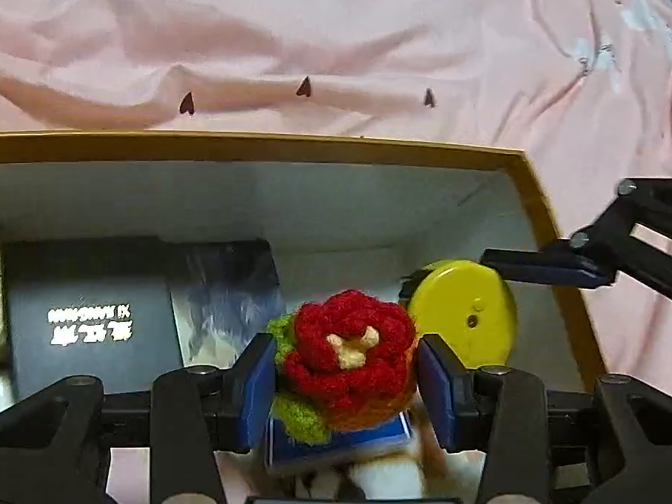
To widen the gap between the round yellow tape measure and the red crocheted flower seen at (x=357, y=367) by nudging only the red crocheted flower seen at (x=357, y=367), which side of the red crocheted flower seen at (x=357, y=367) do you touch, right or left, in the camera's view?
right
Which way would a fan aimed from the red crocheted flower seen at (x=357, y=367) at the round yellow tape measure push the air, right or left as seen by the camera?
right
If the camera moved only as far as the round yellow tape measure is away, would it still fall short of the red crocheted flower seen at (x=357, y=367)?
no
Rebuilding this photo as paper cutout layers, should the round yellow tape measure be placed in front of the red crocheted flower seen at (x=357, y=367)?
no
